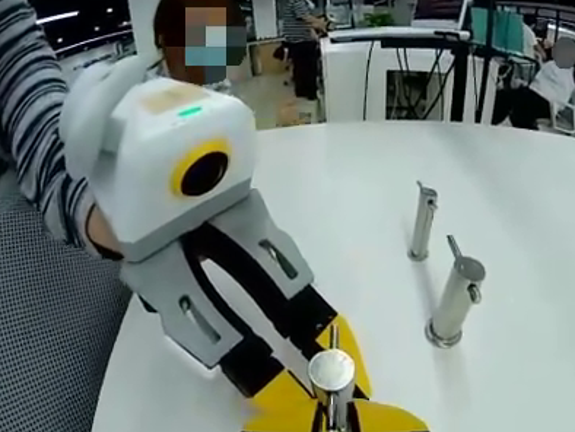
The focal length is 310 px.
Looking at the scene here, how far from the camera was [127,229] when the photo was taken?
111 millimetres

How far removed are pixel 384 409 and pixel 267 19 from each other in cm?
550.9

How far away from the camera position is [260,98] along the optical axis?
3.885 metres

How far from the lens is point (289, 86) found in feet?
14.029

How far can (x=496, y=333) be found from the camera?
170mm

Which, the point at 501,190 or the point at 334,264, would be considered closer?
the point at 334,264

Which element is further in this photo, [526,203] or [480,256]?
[526,203]

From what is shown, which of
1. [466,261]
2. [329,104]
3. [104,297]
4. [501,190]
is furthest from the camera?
[329,104]

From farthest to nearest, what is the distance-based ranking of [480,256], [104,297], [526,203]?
[526,203] → [104,297] → [480,256]

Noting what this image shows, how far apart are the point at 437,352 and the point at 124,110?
8.46 inches

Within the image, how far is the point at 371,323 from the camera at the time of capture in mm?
198

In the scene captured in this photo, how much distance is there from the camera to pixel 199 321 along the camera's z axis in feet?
0.421

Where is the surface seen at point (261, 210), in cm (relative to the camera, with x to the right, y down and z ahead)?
(-1.4, -0.3, 16.6)

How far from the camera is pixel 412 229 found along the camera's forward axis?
27.3 centimetres

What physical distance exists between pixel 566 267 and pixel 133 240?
1.113ft

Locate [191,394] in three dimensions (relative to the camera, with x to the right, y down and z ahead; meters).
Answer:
(-0.066, 0.113, 0.171)

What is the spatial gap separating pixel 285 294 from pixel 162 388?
12.1 centimetres

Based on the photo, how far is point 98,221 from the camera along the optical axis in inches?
5.80

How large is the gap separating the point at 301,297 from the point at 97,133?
0.389 feet

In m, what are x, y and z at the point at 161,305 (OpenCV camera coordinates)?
(-0.057, 0.038, 0.126)

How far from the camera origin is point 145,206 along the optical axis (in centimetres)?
10.8

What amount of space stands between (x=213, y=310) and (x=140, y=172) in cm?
6.9

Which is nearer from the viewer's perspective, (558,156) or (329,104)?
(558,156)
